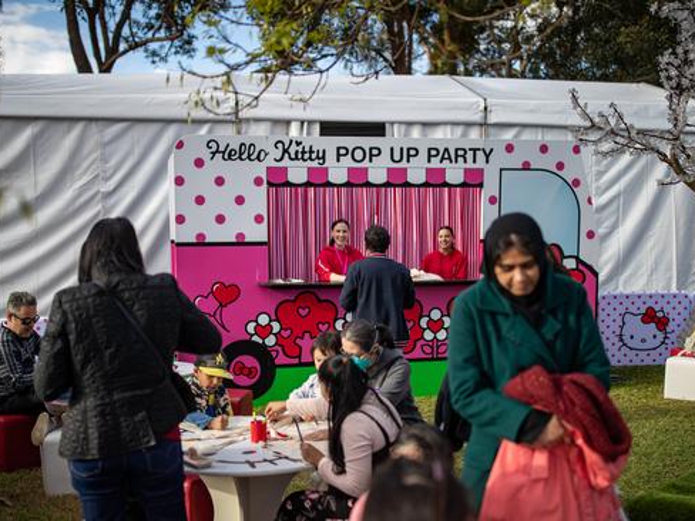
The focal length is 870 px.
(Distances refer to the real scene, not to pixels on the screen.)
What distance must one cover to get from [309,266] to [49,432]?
354cm

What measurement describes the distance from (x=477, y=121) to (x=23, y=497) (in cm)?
683

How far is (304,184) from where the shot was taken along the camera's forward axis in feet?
25.7

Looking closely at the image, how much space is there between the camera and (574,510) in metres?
2.53

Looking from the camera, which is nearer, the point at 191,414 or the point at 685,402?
the point at 191,414

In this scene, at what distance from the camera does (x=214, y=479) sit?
4.03 metres

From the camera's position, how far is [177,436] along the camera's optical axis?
10.2 feet

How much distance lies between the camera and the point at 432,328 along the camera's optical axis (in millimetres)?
8168

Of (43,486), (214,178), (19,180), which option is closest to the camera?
(43,486)

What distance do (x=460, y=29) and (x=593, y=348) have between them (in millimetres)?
13960

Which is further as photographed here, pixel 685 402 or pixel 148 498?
pixel 685 402

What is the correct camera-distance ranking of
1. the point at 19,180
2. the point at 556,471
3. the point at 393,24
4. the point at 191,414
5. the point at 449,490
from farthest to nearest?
the point at 393,24 → the point at 19,180 → the point at 191,414 → the point at 556,471 → the point at 449,490

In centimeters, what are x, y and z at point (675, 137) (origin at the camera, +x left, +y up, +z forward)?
(-176, 66, 469)

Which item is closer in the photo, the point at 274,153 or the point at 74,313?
the point at 74,313

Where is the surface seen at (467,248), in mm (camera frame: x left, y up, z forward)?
(-1222, 123, 8858)

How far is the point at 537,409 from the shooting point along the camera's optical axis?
245 centimetres

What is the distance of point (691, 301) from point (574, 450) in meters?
8.28

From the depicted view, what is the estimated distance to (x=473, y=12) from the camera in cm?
1479

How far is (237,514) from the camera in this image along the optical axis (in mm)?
4013

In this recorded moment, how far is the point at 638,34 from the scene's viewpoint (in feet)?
52.2

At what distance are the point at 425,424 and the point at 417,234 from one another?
5730mm

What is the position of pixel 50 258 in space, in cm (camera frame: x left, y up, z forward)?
(330, 2, 969)

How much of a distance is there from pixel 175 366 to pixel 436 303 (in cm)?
273
